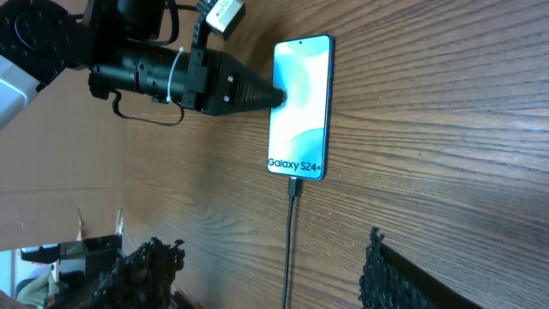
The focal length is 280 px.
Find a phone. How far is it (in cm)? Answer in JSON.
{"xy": [304, 55], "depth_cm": 31.8}
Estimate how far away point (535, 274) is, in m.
0.183
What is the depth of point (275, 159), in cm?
34.8
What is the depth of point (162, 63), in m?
0.290
